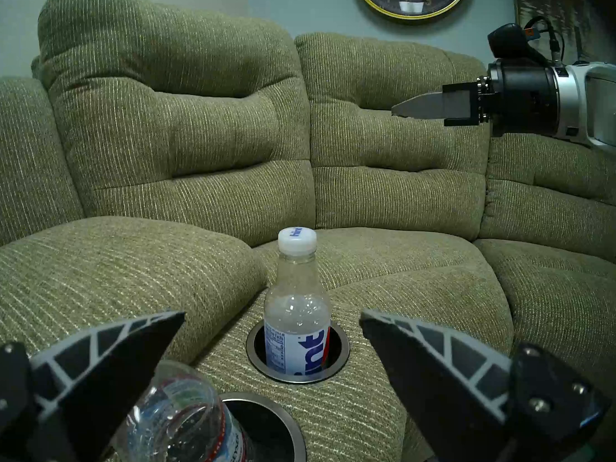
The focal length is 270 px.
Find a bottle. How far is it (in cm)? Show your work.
Position in the image: (297, 305)
Edges: (264, 301), (329, 301)
Apparent span = 329 − 264 = 65 px
Actual span ≈ 6.3 cm
Distance = focal length × actual span / apparent span = 270 × 6.3 / 65 = 26.2 cm
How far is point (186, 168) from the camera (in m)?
0.628
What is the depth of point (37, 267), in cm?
24.5
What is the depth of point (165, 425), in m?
0.116
